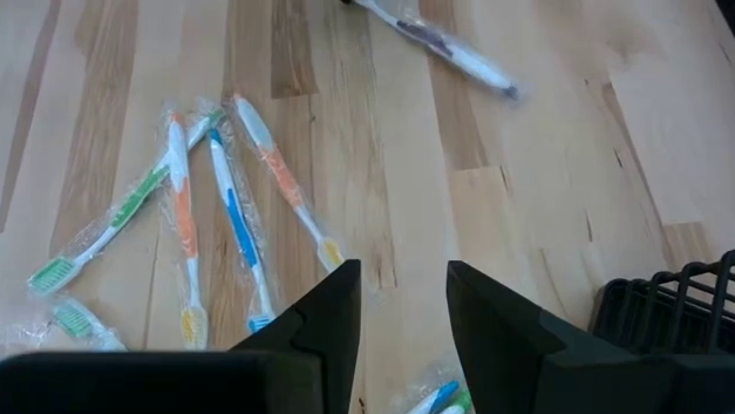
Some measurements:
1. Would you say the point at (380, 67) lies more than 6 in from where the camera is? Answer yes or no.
yes
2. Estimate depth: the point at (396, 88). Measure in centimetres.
30.4 cm
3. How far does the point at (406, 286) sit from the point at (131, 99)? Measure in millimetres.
287 mm
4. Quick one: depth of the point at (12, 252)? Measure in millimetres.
296 mm
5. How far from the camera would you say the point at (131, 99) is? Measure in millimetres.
334 mm
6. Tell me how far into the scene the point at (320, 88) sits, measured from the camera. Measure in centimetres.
31.3 cm
